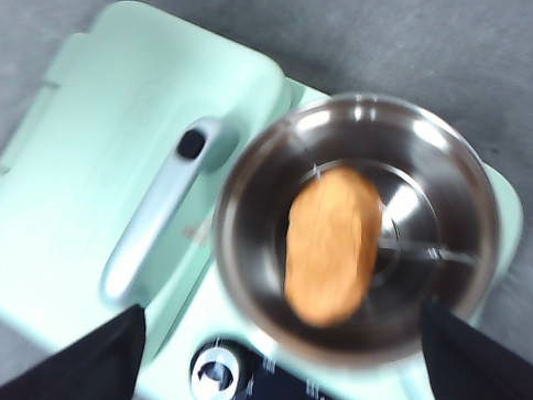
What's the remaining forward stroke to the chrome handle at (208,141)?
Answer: 19.4 cm
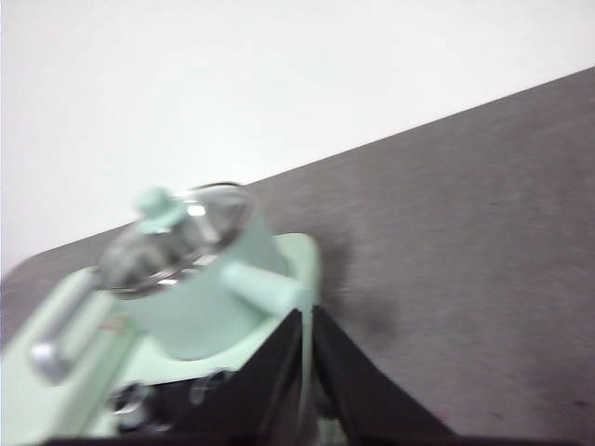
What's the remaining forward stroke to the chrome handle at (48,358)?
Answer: 18.7 cm
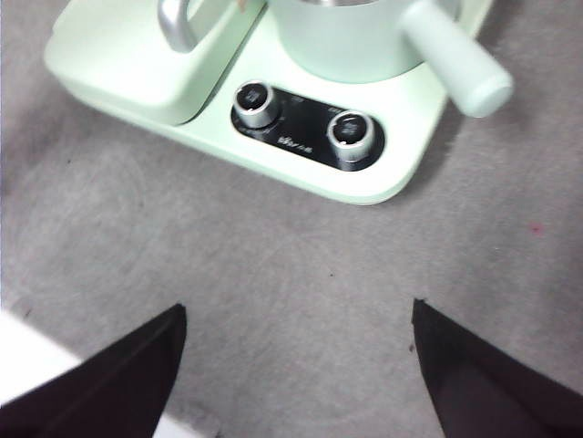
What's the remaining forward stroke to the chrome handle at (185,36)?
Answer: 25.2 cm
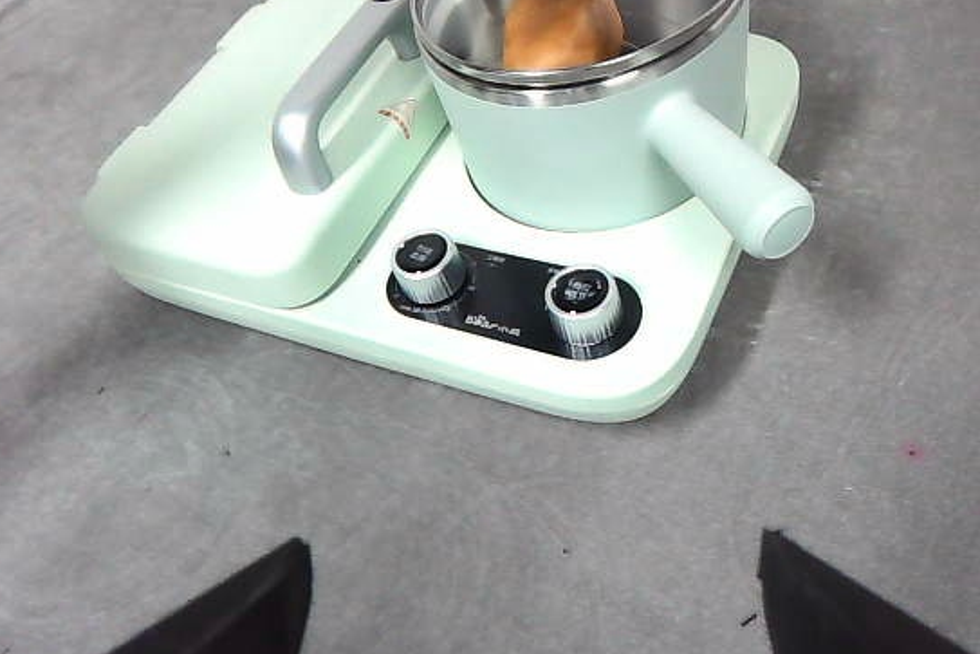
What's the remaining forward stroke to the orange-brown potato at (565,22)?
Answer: 29.7 cm
